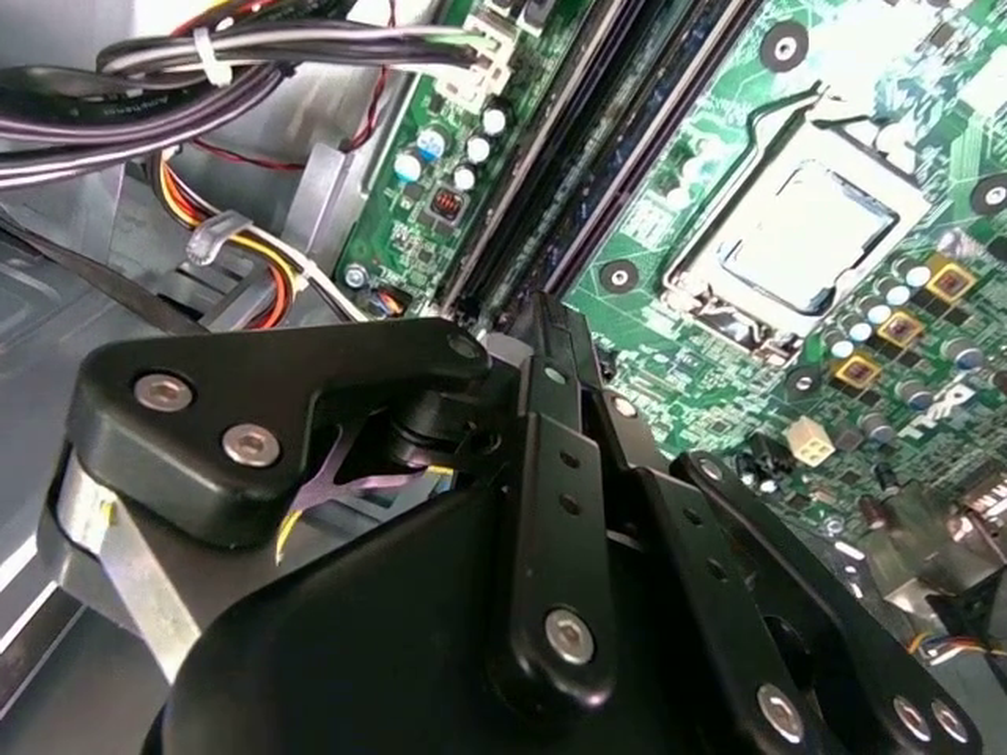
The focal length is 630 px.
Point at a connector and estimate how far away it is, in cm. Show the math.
Location: (809, 441)
Edge pixels: (791, 424), (825, 459)
Apparent size = sqrt((825 - 791)^2 + (459 - 424)^2) = 49 px
True size: about 1.6 cm
Depth = focal length * true size / apparent size = 630 * 1.6 / 49 = 20.6 cm
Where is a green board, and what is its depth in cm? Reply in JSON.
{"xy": [921, 66], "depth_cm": 15.8}
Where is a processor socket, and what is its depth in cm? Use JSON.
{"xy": [812, 208], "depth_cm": 17.6}
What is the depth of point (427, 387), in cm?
11.0
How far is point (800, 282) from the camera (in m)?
0.187
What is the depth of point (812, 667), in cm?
9.3
